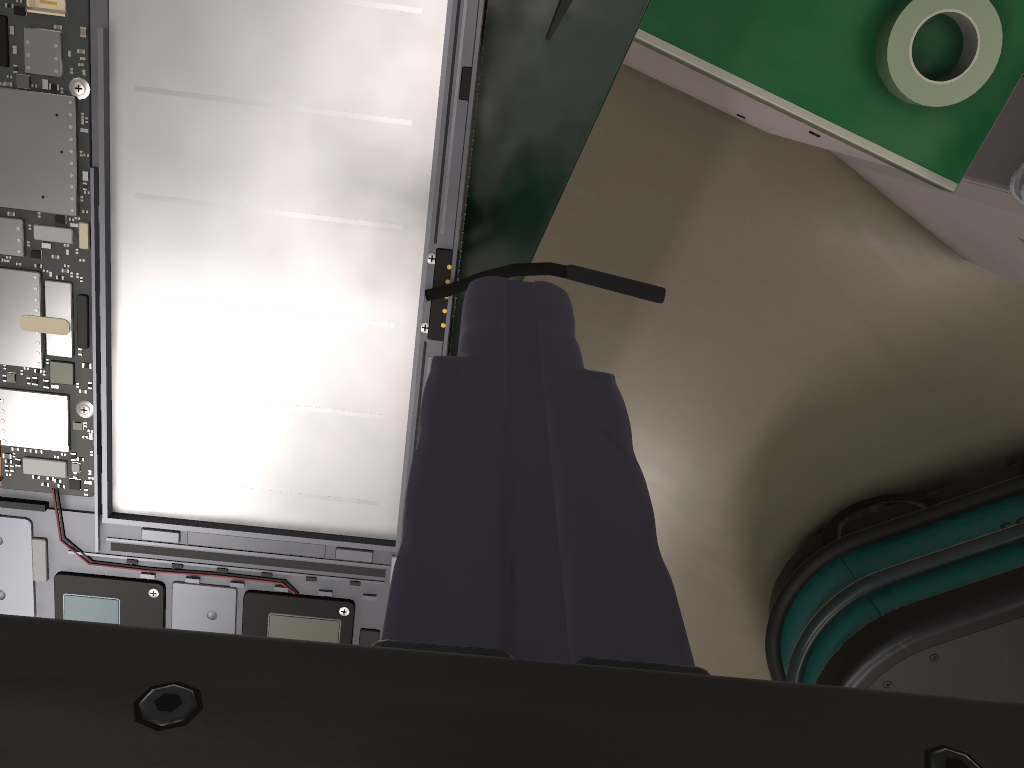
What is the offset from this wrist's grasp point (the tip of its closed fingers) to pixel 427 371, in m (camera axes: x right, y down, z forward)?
(-0.023, 0.008, 0.059)

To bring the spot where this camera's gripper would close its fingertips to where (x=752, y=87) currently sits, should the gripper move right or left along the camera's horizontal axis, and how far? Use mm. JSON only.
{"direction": "right", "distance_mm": 144}

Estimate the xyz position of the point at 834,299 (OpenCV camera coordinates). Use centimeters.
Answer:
(35.0, -9.2, 105.6)

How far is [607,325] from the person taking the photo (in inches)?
41.76

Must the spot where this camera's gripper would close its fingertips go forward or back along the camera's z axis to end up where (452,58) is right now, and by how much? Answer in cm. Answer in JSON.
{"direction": "forward", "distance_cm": 3.3}

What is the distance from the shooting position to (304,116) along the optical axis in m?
0.249

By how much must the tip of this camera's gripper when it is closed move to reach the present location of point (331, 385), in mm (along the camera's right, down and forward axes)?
(-51, 11, 64)

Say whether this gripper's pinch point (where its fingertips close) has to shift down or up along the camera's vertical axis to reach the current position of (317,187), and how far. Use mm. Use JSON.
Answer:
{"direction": "up", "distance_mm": 40}

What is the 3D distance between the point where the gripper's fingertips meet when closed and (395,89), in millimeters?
80

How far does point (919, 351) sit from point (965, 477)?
0.557 ft

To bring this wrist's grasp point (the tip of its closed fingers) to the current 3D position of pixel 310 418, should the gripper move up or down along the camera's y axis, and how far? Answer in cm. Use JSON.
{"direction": "down", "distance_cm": 2.1}

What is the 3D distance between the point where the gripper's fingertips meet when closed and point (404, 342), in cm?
6.7

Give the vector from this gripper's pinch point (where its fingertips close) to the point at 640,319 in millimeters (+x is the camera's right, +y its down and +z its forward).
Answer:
(140, -59, 851)

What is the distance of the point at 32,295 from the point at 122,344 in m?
0.026

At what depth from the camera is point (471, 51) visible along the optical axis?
0.791 ft

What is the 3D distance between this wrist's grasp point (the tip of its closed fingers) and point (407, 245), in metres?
0.064

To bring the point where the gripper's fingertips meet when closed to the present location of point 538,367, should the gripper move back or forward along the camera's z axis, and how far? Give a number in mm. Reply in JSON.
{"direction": "back", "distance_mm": 46}

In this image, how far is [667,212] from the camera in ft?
3.355

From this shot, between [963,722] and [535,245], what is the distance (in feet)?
0.690

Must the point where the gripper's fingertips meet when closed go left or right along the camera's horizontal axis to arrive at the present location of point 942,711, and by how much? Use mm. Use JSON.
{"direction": "right", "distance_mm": 35}
